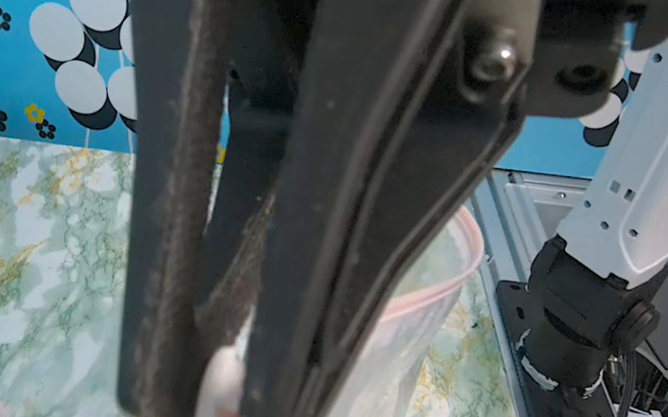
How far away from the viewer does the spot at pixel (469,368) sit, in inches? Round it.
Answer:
23 inches
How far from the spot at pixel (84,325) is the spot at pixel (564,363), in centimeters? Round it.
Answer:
44 centimeters
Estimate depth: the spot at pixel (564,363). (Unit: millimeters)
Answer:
548 millimeters
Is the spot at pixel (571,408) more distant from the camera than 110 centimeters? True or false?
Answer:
false
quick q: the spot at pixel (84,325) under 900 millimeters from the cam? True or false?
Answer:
true
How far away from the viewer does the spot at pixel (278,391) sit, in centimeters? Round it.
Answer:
7 centimeters
